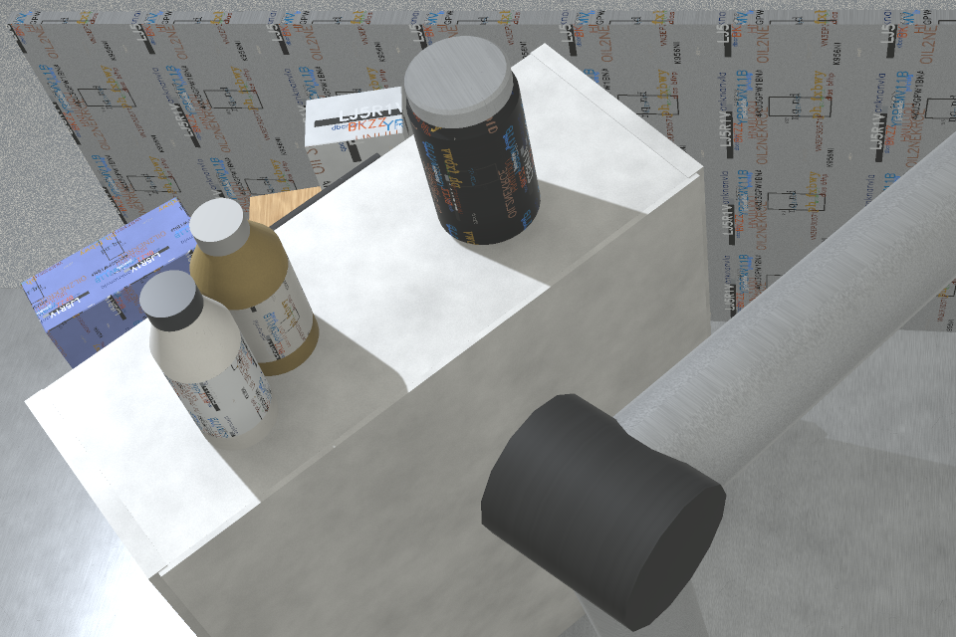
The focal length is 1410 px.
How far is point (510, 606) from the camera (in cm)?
109.5
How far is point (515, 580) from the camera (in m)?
1.071
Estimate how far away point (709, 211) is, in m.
1.681
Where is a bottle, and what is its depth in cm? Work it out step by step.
Pixel: (253, 285)
Opposite edges: (225, 304), (287, 256)
Apparent size = √((287 - 225)² + (304 - 256)²) = 78 px
Physical size ≈ 4.3 cm
Depth = focal length · physical size / apparent size = 1410 · 4.3 / 78 = 77.7 cm
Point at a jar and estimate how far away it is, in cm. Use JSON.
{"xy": [472, 139], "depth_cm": 78.2}
